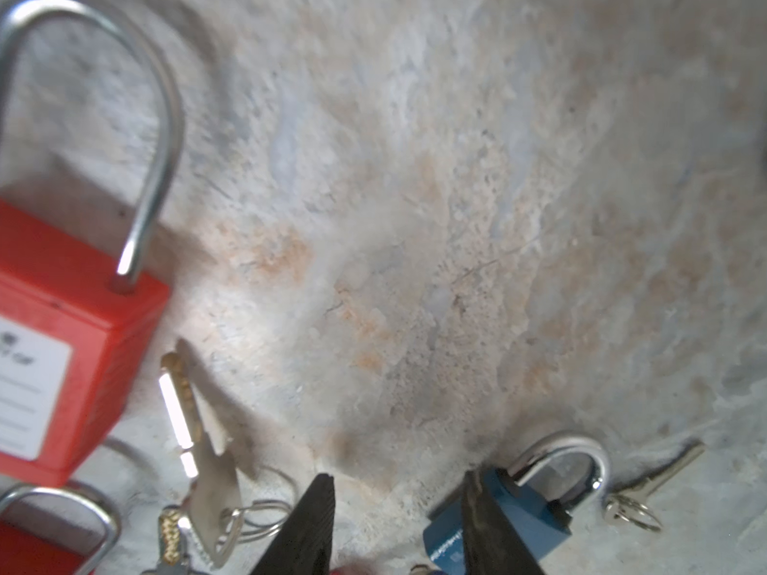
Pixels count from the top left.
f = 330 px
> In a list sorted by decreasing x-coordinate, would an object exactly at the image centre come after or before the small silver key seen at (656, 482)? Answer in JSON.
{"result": "after"}
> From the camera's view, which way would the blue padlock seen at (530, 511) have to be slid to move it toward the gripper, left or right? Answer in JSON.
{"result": "left"}
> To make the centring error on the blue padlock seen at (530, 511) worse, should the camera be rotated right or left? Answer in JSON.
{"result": "left"}
